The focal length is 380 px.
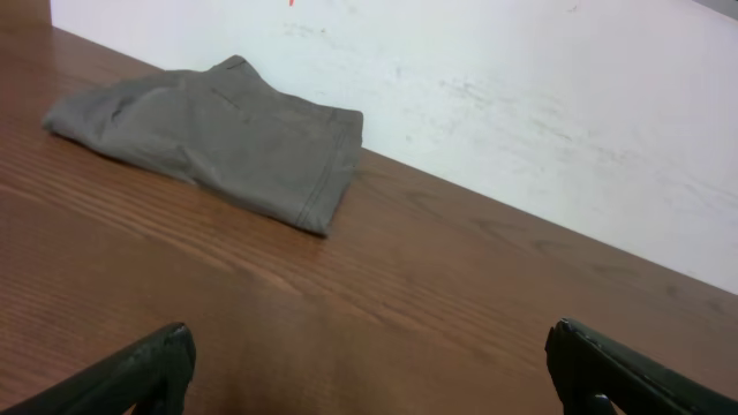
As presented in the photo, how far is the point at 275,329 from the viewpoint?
28.0 centimetres

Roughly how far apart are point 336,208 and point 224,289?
17.8 cm

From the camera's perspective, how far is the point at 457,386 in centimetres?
29.6

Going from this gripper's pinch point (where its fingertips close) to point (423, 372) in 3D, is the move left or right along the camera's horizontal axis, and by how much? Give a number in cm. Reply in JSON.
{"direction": "right", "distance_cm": 4.2}

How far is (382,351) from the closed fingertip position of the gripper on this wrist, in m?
0.219

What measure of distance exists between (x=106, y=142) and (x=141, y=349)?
35.7cm

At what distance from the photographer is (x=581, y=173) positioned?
0.587m

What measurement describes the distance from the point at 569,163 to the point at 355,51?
1.204 feet

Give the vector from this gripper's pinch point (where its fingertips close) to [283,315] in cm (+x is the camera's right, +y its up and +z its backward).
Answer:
(-6.8, -5.0, -19.7)

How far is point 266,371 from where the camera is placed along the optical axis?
25.1 cm

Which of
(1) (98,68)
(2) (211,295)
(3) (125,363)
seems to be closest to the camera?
(3) (125,363)

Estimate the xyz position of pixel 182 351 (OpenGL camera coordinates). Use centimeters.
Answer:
(-4.6, -3.5, -9.1)

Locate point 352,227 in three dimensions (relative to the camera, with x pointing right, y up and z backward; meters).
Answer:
(-0.022, -0.021, -0.420)

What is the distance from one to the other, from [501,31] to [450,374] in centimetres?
43.1

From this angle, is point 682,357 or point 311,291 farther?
point 682,357

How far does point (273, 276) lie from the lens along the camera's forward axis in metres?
0.322

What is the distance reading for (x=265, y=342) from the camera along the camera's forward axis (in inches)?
10.52

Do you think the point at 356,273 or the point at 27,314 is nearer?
the point at 27,314

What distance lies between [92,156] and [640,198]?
74.6 cm

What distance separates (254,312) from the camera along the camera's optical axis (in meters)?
0.284

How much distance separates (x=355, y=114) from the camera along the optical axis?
1.798 ft

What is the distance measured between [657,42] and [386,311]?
49.8cm

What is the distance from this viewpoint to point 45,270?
25.2 centimetres

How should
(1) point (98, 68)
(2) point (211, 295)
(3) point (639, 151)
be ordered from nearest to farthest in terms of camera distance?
1. (2) point (211, 295)
2. (1) point (98, 68)
3. (3) point (639, 151)

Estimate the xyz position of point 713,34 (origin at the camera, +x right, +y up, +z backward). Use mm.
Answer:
(435, 223, -474)

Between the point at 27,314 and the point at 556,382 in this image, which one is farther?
the point at 27,314

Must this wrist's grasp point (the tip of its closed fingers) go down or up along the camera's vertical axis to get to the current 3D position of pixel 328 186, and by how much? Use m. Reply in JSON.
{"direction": "up", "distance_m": 0.058}
